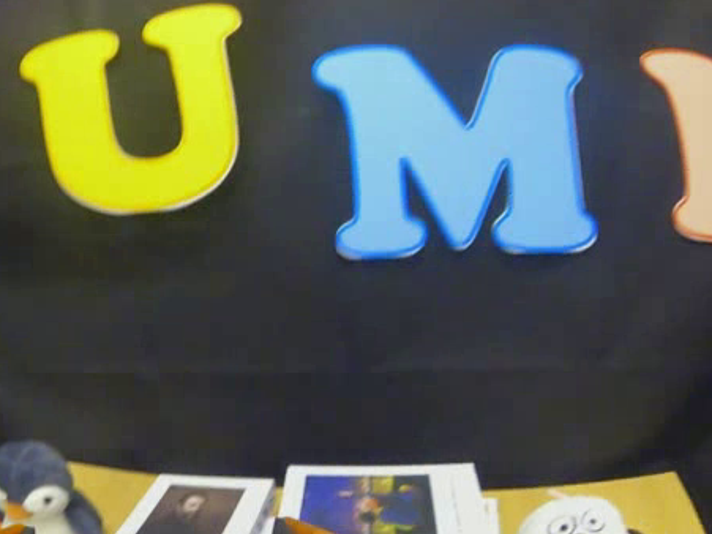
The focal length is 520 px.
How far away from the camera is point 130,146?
2.252 feet

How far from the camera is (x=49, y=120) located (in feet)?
2.219

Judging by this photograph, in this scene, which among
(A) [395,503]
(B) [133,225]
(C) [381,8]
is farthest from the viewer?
(B) [133,225]

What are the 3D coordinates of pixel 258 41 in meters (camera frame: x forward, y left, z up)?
(0.652, 0.104, 0.357)

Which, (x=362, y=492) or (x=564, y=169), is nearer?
(x=362, y=492)

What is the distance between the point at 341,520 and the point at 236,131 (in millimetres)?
575

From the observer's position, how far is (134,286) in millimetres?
730

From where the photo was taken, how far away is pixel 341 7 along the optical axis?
64.1cm

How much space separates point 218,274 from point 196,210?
0.356 ft

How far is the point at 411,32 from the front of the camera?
25.35 inches

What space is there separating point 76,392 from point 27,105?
0.577 metres

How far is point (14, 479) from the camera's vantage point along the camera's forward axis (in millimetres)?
408

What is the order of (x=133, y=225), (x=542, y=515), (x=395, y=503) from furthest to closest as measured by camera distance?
(x=133, y=225)
(x=395, y=503)
(x=542, y=515)

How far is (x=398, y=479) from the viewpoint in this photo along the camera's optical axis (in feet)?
1.974

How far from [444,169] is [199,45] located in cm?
38.2

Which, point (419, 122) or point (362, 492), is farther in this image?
point (419, 122)

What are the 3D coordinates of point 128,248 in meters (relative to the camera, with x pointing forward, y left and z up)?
(0.718, 0.334, 0.036)

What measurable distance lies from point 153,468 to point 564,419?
70.3cm

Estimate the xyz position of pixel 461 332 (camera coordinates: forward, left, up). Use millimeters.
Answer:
(724, -154, -99)

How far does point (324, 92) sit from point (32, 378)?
2.429ft

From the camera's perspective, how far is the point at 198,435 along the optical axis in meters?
0.776

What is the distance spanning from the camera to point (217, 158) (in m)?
0.686

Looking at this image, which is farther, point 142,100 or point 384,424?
point 384,424
